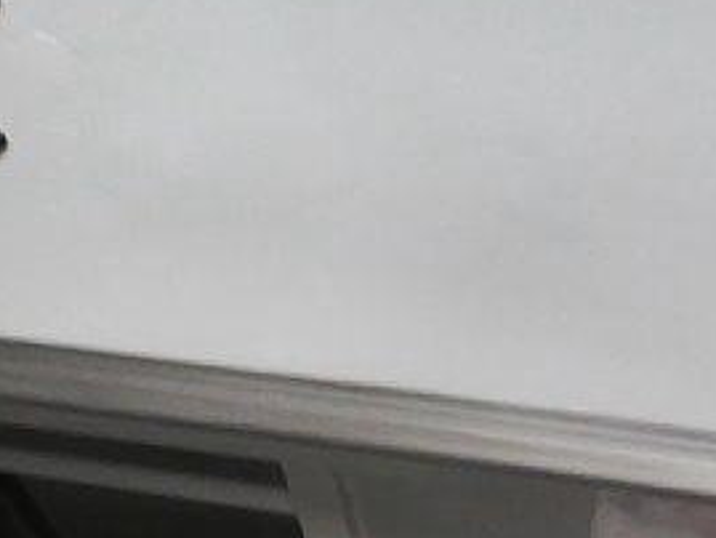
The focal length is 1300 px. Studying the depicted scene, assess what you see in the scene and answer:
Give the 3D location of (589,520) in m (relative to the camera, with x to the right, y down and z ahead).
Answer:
(0.082, 0.089, 0.456)

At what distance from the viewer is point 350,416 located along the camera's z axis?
0.373 m

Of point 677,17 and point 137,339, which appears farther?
point 137,339

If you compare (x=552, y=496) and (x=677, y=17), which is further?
(x=552, y=496)

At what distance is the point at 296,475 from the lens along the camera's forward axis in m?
0.466

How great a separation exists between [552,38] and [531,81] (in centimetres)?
1.2

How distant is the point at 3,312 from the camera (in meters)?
0.400

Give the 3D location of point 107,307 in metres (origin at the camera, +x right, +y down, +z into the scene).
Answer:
(-0.074, 0.012, 0.389)

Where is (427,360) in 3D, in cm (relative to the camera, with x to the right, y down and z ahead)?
(2.0, 2.6, 36.5)

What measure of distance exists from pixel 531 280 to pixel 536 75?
5.4 centimetres

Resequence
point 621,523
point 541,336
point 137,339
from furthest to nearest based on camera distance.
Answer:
point 621,523
point 137,339
point 541,336

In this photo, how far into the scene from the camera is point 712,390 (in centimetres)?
34.4

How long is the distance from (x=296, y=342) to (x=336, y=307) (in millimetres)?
17

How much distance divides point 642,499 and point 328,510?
15.5 cm

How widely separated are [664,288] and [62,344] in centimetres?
18.0

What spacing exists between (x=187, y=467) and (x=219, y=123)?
0.184 metres

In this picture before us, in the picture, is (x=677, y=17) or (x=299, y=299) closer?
(x=677, y=17)

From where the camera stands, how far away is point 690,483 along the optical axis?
1.134ft

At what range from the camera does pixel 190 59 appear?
362mm

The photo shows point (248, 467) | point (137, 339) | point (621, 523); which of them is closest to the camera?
point (137, 339)

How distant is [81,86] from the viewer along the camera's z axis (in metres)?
0.373

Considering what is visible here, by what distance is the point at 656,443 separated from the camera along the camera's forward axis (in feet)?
1.146

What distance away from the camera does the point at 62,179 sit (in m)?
0.382
